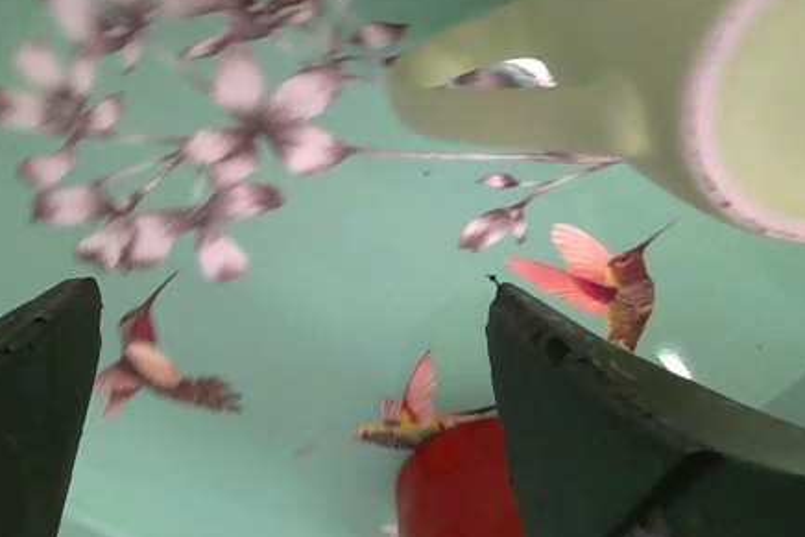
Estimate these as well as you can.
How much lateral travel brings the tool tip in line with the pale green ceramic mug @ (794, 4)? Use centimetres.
Right 7.4 centimetres
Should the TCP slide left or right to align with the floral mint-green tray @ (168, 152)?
Left
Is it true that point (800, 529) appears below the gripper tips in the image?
Yes
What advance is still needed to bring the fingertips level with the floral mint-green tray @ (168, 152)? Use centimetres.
Approximately 9.3 centimetres
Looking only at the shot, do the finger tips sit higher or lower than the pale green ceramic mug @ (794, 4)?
Lower
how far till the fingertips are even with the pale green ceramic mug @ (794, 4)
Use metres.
Approximately 0.015 metres
